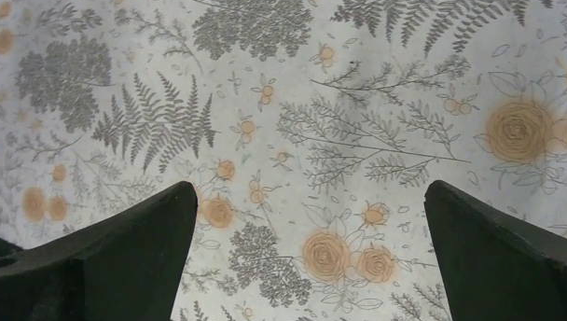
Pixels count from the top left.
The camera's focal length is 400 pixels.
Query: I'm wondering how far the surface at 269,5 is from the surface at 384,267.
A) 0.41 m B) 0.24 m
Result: B)
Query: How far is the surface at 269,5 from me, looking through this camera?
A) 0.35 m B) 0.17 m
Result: A)
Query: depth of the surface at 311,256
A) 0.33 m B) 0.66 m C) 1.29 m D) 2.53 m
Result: A)
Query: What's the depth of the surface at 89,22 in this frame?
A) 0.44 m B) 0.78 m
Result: A)
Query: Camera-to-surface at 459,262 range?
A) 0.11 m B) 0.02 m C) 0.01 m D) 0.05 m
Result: A)
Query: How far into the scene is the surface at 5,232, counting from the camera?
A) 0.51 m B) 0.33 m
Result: A)
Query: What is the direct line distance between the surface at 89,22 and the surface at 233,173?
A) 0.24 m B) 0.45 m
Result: A)
